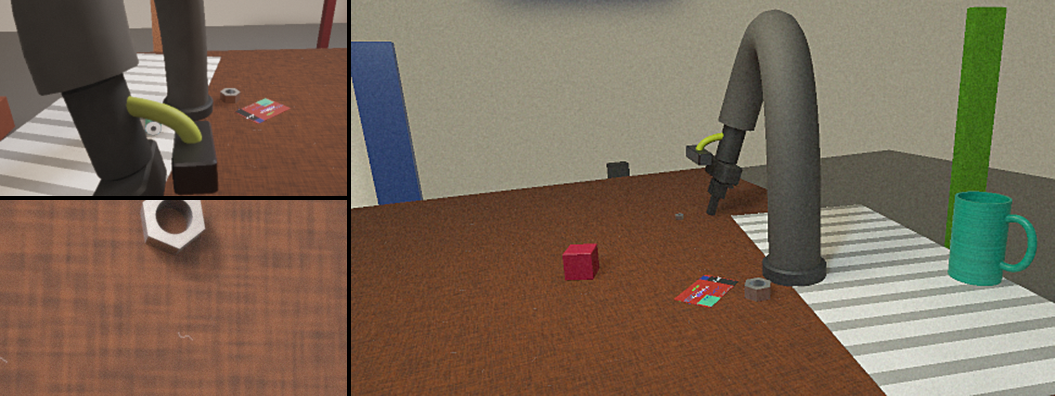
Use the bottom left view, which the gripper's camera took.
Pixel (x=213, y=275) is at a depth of 0.120 metres.
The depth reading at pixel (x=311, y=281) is 0.125 metres.
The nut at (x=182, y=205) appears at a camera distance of 0.116 metres.
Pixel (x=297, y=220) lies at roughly 0.127 metres from the camera.
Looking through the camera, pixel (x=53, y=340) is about 0.109 metres away.
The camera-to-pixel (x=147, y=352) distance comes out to 0.113 metres.
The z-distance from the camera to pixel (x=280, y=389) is 0.119 metres.
